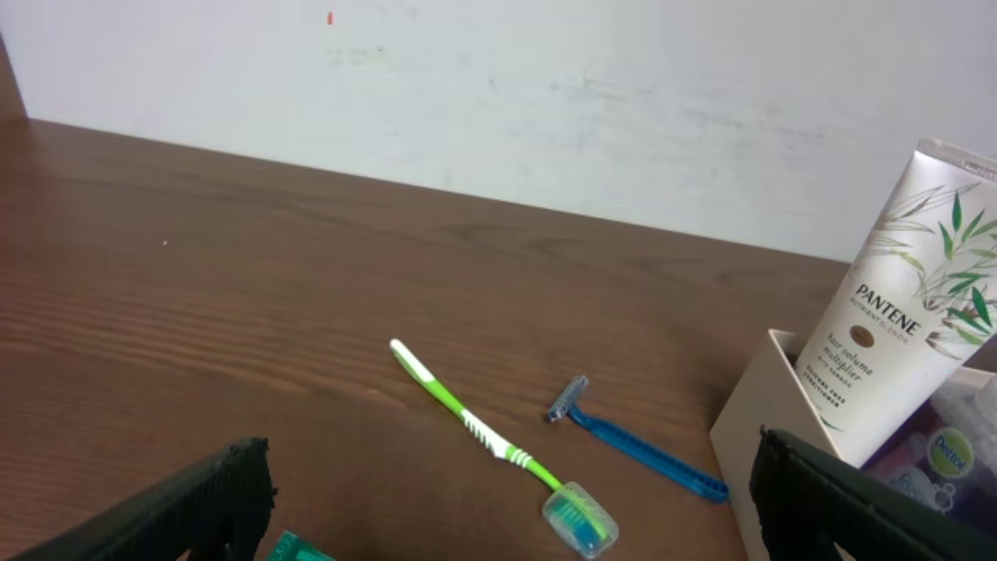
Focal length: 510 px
left or right from the fingertips to the green toothbrush: right
gripper tip distance to the white tube: 22.8 cm
vertical aim offset for the green toothbrush, gripper frame: down by 15.4 cm
the blue razor distance from fingertips: 25.0 cm
TCP approach offset of the green toothbrush: 10.4 cm
